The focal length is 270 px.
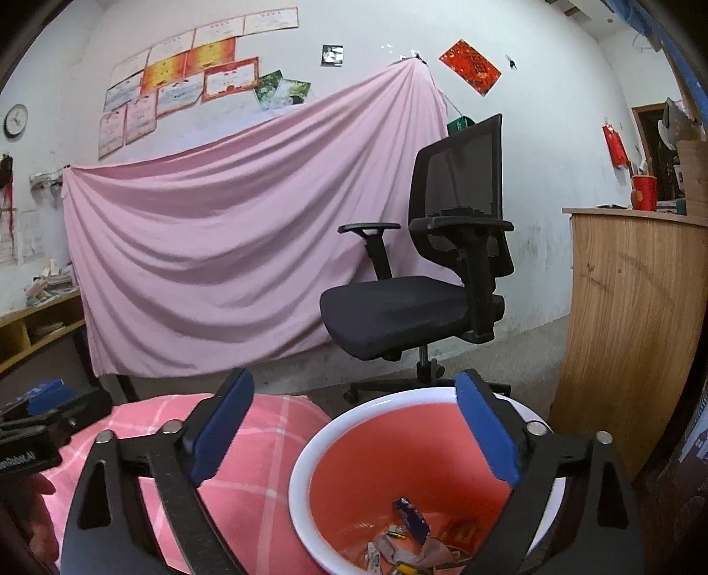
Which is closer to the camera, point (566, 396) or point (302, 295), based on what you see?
point (566, 396)

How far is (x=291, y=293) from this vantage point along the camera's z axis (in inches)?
41.54

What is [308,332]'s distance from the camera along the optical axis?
107.8 cm

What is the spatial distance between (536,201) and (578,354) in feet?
3.67

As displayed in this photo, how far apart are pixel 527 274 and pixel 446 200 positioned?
898 mm

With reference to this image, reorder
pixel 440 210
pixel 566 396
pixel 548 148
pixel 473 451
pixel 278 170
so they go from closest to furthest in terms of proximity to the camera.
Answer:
pixel 473 451
pixel 566 396
pixel 440 210
pixel 278 170
pixel 548 148

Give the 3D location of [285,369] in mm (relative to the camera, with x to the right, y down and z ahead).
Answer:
(-305, 345, 1197)

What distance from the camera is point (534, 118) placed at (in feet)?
3.69

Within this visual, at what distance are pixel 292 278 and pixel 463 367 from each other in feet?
2.90

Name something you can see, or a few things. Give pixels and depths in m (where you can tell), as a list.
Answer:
- black office chair (421, 288)
- wooden cabinet (633, 332)
- red bin (443, 465): 0.325 m

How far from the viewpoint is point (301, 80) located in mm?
929

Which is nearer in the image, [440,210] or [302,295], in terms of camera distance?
[440,210]

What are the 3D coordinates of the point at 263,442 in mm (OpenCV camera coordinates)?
(-103, 171, 272)

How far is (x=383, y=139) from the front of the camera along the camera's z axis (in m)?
1.01

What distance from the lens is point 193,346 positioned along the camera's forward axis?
100.7 cm

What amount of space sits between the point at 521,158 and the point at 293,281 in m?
1.39

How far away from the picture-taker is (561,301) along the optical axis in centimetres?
141.2

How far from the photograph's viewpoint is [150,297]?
36.33 inches
